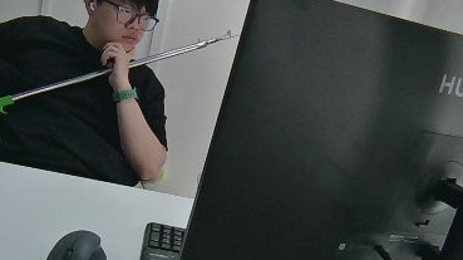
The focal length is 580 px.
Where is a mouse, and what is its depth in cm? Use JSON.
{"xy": [78, 253], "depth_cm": 83.5}
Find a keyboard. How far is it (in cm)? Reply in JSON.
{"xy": [161, 245], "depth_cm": 93.8}
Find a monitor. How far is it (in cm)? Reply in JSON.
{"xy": [354, 107], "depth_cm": 55.7}
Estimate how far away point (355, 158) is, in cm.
58.5
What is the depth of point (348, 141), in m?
0.57
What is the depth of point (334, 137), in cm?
56.6
